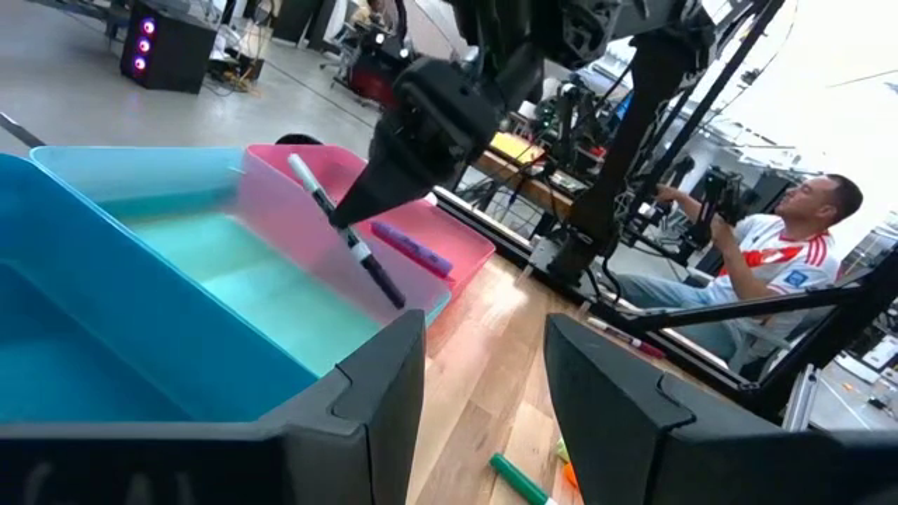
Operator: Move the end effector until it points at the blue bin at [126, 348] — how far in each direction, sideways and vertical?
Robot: 0.198 m left / 0.083 m down.
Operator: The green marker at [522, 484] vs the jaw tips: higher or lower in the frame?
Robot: Lower.
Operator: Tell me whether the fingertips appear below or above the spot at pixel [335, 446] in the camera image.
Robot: Above.
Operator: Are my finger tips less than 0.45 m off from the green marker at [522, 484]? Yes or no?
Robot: Yes.
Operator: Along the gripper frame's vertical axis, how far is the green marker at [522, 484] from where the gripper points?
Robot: 0.206 m down.
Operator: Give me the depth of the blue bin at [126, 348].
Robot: Approximately 0.260 m.
